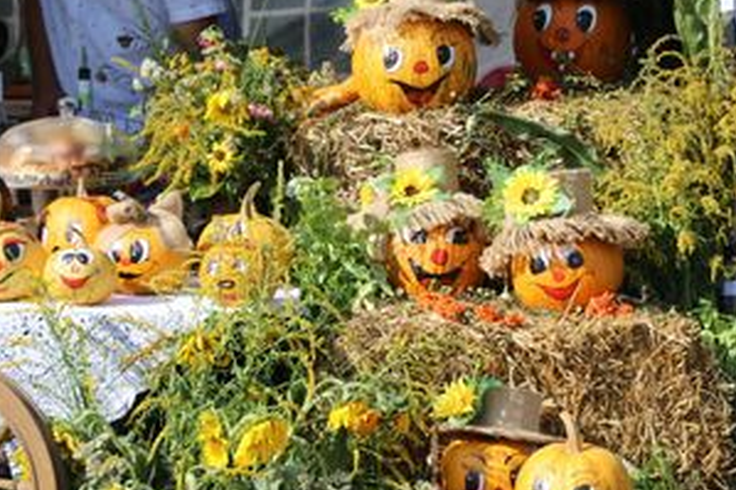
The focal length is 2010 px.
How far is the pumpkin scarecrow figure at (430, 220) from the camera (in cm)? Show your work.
Edges: (413, 149), (413, 293)
Real size ≈ 34.5 cm
Size in the image = 293 − 149 = 144 px
Distance from the camera = focal length × real size ÷ size in the image = 2010 × 34.5 ÷ 144 = 481.6 cm
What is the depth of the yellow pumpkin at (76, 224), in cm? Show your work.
Edges: (42, 222), (107, 222)
Real size ≈ 15.3 cm
Size in the image = 107 − 42 = 65 px
Distance from the camera = focal length × real size ÷ size in the image = 2010 × 15.3 ÷ 65 = 473.1 cm
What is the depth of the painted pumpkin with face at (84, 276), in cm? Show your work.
Edges: (42, 276), (117, 276)
Real size ≈ 16.8 cm
Size in the image = 117 − 42 = 75 px
Distance from the camera = focal length × real size ÷ size in the image = 2010 × 16.8 ÷ 75 = 450.2 cm
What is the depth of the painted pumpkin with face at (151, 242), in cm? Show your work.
Edges: (166, 190), (166, 294)
Real size ≈ 24.3 cm
Size in the image = 294 − 190 = 104 px
Distance from the camera = focal length × real size ÷ size in the image = 2010 × 24.3 ÷ 104 = 469.6 cm
